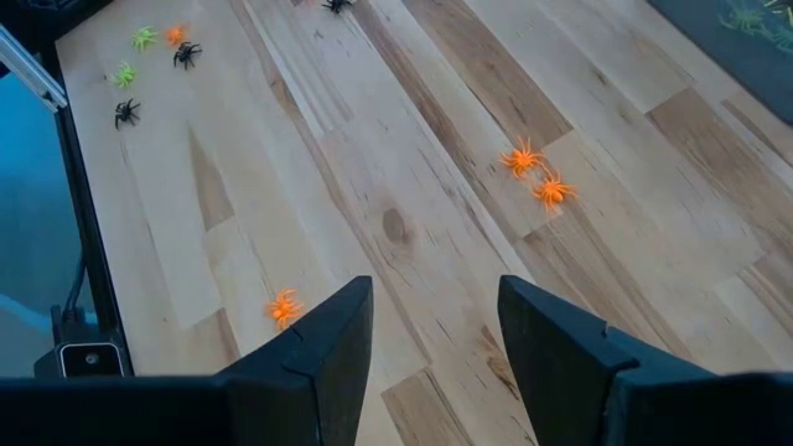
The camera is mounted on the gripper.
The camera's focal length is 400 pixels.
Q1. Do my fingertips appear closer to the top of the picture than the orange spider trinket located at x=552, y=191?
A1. no

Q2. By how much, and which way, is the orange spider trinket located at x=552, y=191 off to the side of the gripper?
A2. right by 9.7 cm

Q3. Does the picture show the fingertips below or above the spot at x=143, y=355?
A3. above

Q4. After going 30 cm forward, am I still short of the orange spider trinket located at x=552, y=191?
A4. no

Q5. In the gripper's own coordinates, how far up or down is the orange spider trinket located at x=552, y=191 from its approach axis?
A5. down by 2.5 cm

